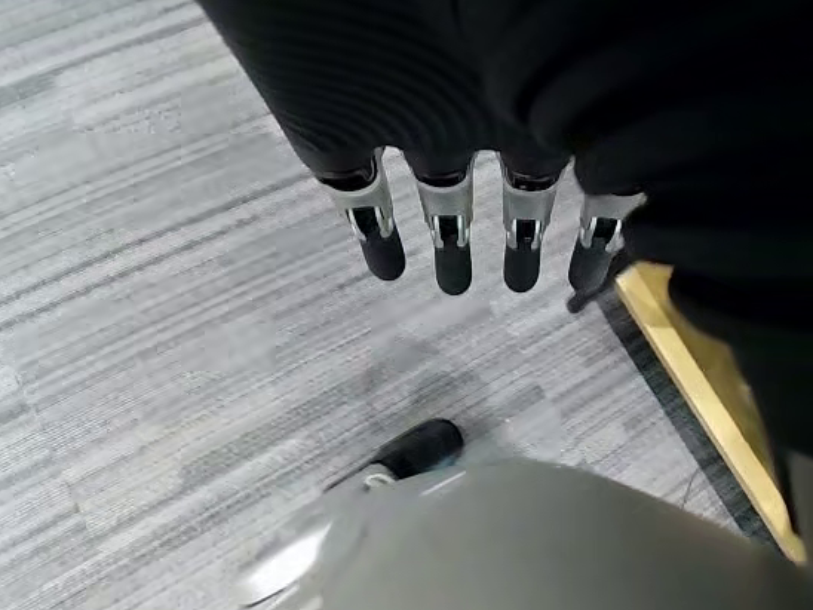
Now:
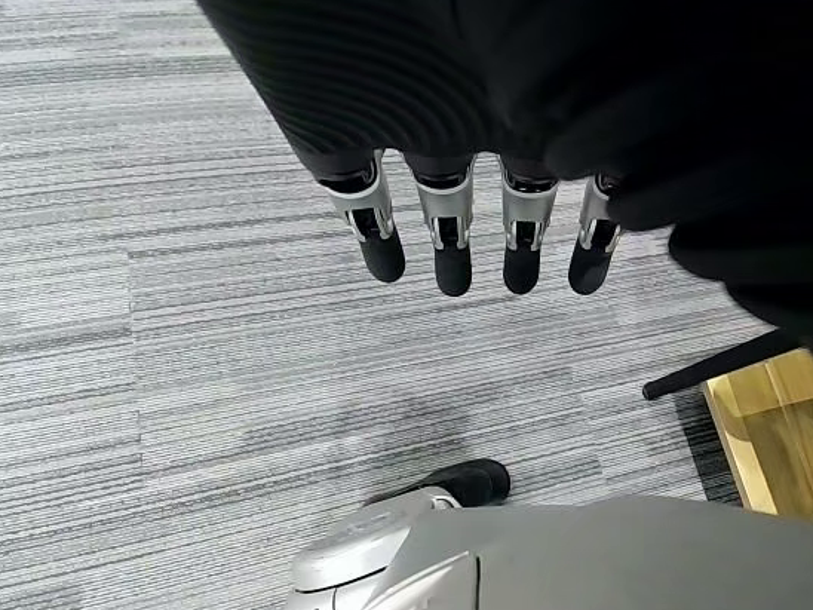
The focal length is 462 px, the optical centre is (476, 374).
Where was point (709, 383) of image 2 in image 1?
[620, 282]
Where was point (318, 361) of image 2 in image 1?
[230, 377]
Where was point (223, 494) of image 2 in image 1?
[180, 534]
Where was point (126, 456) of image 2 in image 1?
[72, 528]
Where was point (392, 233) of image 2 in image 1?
on the gripper
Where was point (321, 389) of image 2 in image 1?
[243, 404]
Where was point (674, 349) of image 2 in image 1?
hidden
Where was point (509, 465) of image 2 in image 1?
[455, 418]
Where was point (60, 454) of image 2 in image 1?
[6, 547]
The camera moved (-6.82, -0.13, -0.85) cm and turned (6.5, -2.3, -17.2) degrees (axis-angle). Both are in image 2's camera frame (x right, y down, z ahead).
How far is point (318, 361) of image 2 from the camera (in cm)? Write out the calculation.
In image 1: (230, 377)
Lens distortion: small
Without the rotation = (230, 377) rotated by (-6.5, 2.3, 17.2) degrees = (256, 359)
Disparity in x = 256 - 318 = -62 px
Pixels from centre = 256 - 476 = -220 px
Depth = (focal length * move right - pixels from centre * move ahead) / disparity = (462 * (-6.82) - (-220) * (-0.85)) / (-62) = (-3150.84 - 187) / (-62) = -3337.84 / (-62) = 53.8 cm
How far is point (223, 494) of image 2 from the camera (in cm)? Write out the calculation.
In image 1: (180, 534)
Lens distortion: small
Without the rotation = (180, 534) rotated by (-6.5, 2.3, 17.2) degrees = (154, 494)
Disparity in x = 154 - 223 = -69 px
Pixels from centre = 154 - 476 = -322 px
Depth = (focal length * move right - pixels from centre * move ahead) / disparity = (462 * (-6.82) - (-322) * (-0.85)) / (-69) = (-3150.84 - 273.7) / (-69) = -3424.54 / (-69) = 49.6 cm
